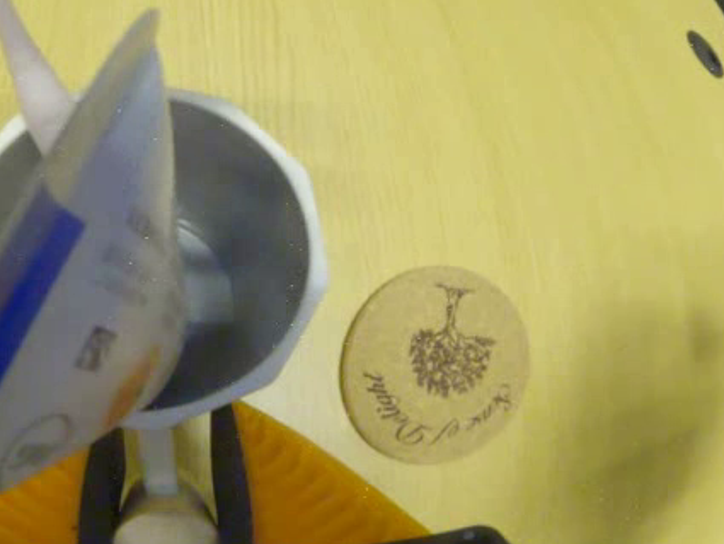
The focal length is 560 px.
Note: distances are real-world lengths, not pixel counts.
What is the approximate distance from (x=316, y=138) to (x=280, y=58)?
4.4cm

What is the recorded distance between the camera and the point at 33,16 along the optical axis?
0.17m

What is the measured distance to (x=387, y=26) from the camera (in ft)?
0.79

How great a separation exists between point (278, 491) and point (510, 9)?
1.003ft

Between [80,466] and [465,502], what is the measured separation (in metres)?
0.17

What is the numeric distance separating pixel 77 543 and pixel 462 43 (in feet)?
0.93

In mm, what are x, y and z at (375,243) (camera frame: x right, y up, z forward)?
(6, 13, 216)

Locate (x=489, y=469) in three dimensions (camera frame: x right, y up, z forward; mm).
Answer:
(65, -99, 225)

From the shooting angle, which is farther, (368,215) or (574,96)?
(574,96)

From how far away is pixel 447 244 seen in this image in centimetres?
23.0

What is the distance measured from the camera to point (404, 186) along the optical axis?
0.23m

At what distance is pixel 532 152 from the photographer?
0.26 meters

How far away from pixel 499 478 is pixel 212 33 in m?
0.26

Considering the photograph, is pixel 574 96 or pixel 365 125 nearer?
pixel 365 125

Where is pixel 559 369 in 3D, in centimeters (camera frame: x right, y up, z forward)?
(10.0, -5.5, 24.9)

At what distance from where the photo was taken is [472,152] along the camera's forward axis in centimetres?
24.5

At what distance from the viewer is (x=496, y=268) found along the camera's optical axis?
9.45 inches

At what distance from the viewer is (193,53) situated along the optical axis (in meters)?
0.20

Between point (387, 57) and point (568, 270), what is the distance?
0.478ft

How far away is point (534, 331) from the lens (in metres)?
0.24
